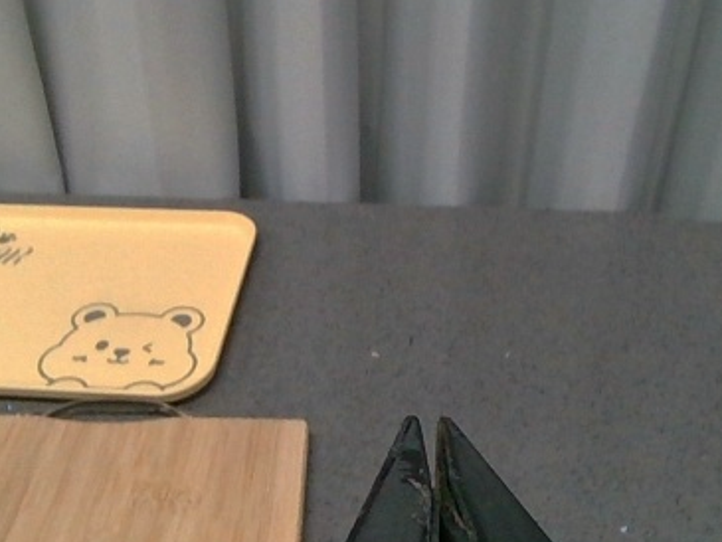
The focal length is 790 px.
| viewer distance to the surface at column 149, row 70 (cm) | 64.7 |
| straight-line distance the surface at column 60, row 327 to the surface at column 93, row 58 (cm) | 24.0 |
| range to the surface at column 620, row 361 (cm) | 53.1 |
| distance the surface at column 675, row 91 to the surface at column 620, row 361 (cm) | 27.5 |
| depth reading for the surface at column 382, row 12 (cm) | 65.1 |
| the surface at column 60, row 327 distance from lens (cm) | 55.6 |
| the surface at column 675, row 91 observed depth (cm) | 67.6 |
